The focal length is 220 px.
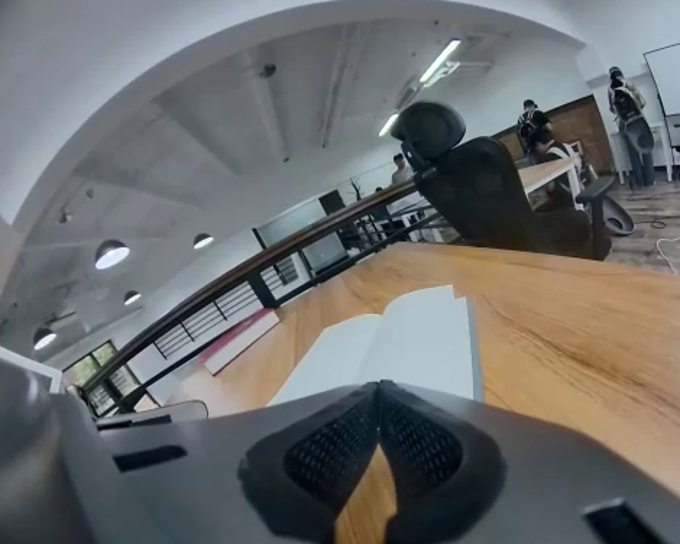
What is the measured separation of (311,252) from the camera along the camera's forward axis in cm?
633.0

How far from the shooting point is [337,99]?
144.39 inches

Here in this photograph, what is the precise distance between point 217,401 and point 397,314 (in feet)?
1.366

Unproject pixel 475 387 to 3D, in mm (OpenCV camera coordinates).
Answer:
(119, 106, 160)

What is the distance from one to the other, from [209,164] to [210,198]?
1100 mm

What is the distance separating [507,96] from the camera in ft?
8.413

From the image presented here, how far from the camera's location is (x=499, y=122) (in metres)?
2.995

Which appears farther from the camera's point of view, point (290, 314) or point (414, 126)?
point (290, 314)

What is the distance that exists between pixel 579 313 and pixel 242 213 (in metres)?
6.250

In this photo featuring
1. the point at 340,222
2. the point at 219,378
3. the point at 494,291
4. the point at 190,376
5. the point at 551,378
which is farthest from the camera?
the point at 340,222

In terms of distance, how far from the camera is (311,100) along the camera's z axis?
11.896 ft

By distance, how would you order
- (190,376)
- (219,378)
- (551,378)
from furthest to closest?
(190,376)
(219,378)
(551,378)

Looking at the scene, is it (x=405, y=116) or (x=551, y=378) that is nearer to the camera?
(x=551, y=378)

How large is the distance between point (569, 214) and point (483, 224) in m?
0.427

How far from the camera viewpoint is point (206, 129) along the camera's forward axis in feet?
10.577

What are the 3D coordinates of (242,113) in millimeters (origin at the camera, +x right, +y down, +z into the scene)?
(-1785, -2706, 3270)

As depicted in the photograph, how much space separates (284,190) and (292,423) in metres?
6.116

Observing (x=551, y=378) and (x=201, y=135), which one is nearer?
(x=551, y=378)

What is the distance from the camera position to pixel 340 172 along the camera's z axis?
5.700 metres

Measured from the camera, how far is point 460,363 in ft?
0.630

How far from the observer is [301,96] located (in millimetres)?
3416

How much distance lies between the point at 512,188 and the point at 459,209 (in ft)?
0.743

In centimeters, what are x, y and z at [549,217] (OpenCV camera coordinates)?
(82.5, -22.9, 62.0)
